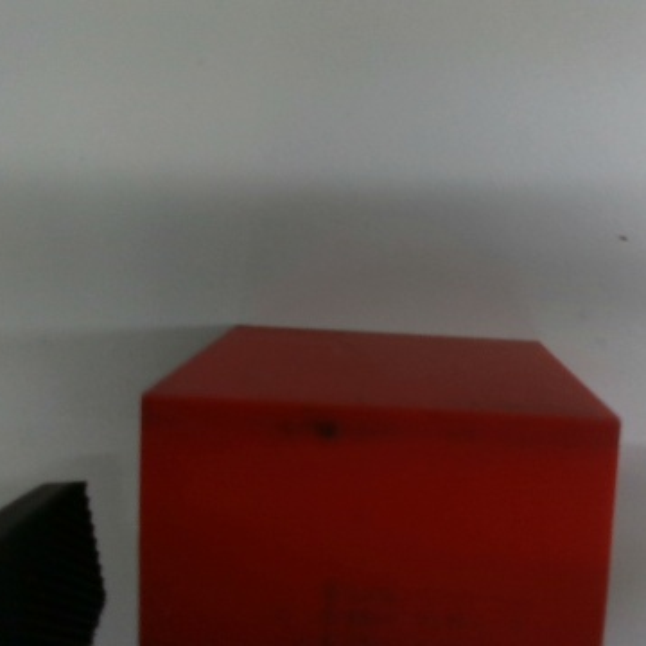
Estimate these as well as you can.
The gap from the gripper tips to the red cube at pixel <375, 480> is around 3 cm.
